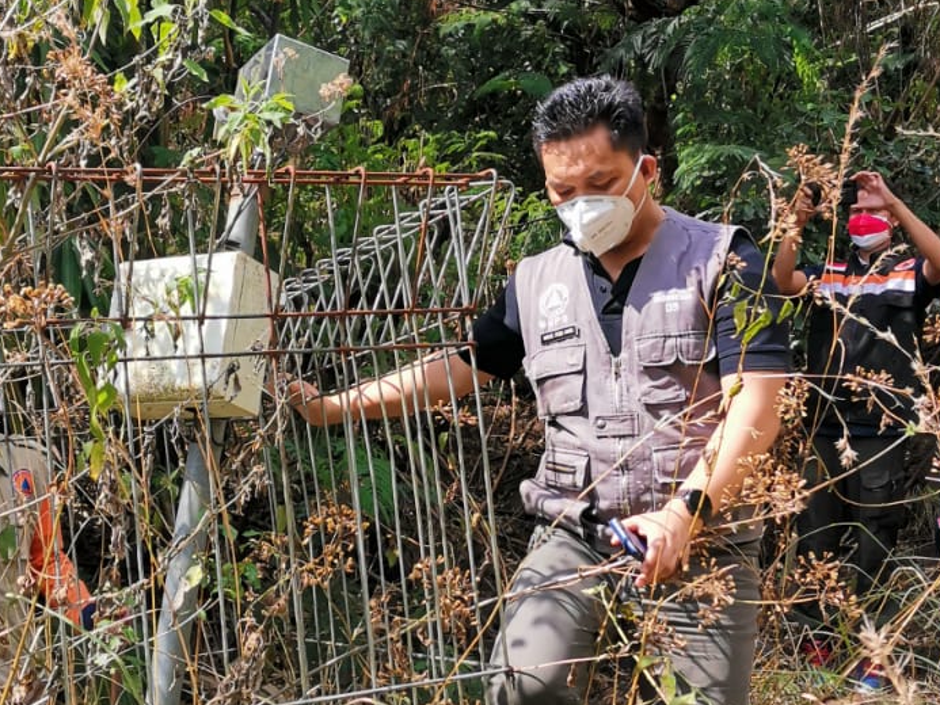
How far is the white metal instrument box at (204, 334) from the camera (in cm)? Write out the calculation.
Endpoints: (217, 250), (217, 417)
Real size ~ 21.7 cm
Apparent size = 417 - 250 = 167 px
Focal length ~ 1770 px
Depth = focal length * real size / apparent size = 1770 * 21.7 / 167 = 230.0 cm
